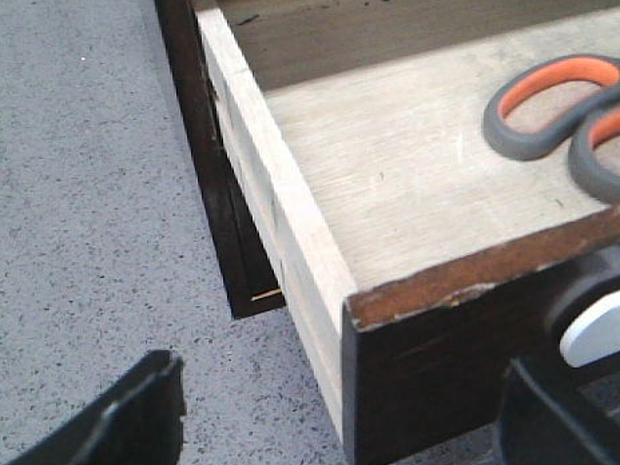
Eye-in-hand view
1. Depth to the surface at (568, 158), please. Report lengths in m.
0.261 m
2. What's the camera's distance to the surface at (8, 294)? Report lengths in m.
0.387 m
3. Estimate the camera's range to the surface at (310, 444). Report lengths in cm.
31.1 cm
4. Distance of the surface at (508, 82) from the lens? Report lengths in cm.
28.6 cm
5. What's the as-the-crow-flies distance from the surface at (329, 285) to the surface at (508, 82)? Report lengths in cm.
17.7 cm
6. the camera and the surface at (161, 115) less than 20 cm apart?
no
